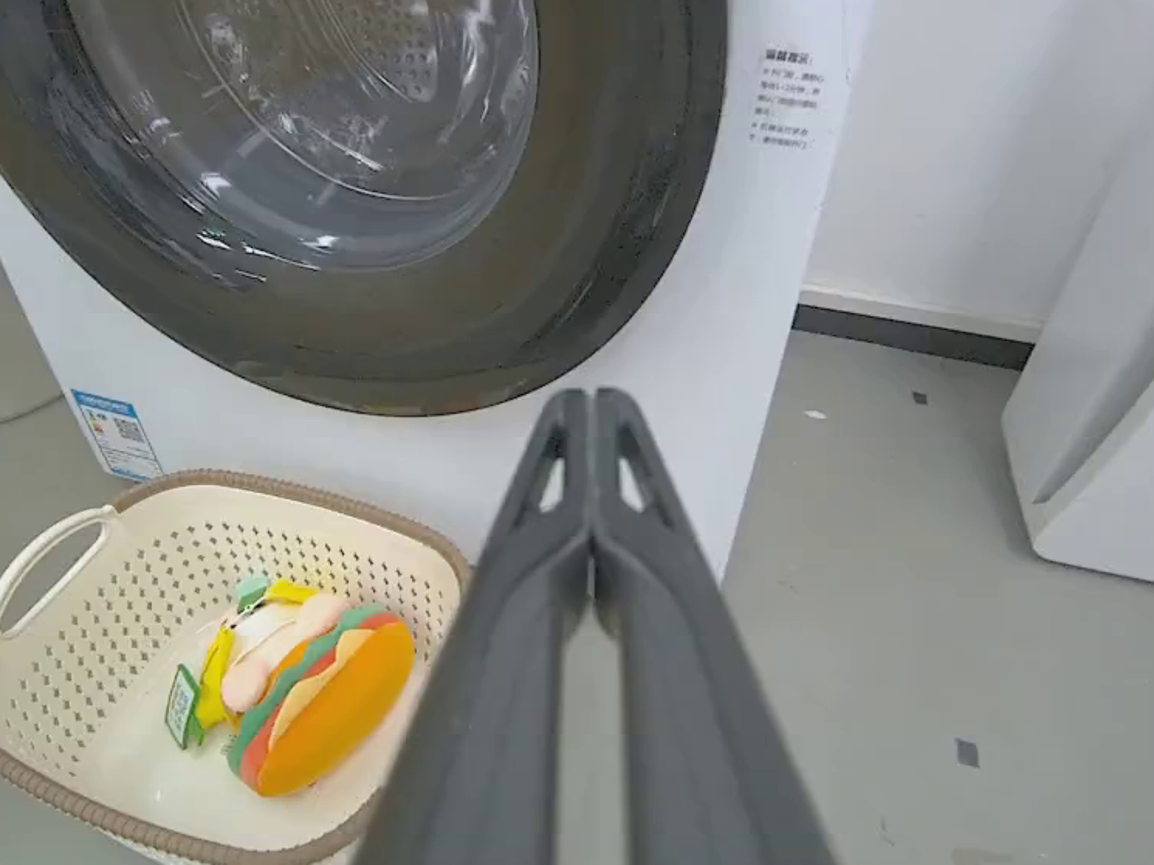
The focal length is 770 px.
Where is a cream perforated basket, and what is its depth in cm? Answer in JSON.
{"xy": [65, 675], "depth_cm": 53.6}
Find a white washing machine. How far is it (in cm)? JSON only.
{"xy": [389, 75], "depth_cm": 46.1}
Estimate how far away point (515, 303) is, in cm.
45.3
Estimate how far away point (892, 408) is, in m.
0.92
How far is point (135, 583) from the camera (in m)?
0.59
